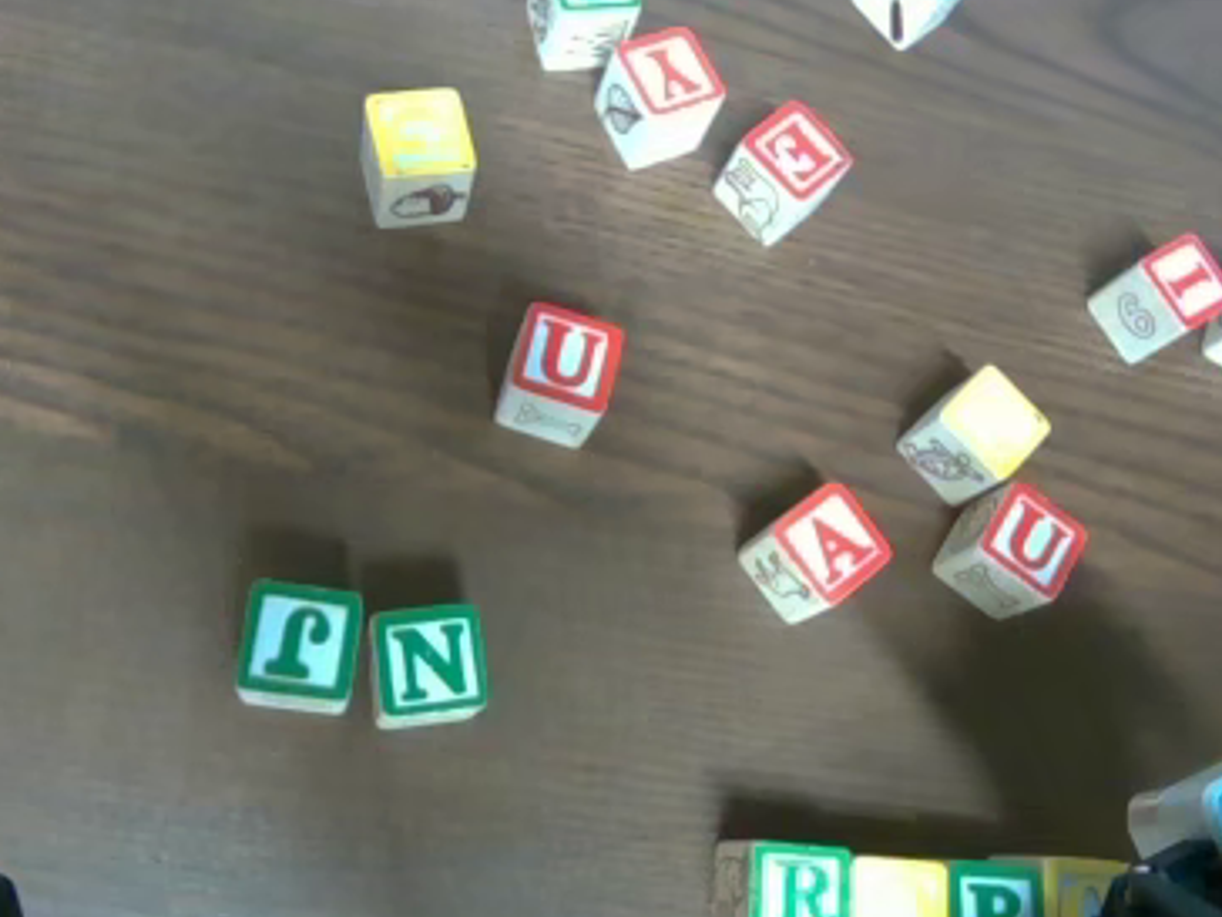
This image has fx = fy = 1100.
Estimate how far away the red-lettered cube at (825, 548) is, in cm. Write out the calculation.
Real span ≈ 3.9 cm
Opposite edges: (766, 593), (868, 517)
Span in pixels = √((868 − 766)² + (593 − 517)²) = 127 px
Depth = focal length × real span / span in pixels = 1100 × 3.9 / 127 = 33.8 cm
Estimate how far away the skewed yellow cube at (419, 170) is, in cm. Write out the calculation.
Real span ≈ 4.1 cm
Opposite edges: (414, 90), (424, 224)
Span in pixels = √((424 − 414)² + (224 − 90)²) = 134 px
Depth = focal length × real span / span in pixels = 1100 × 4.1 / 134 = 33.7 cm
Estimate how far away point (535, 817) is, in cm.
32.3
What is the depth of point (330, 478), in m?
0.34
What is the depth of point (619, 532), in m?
0.35
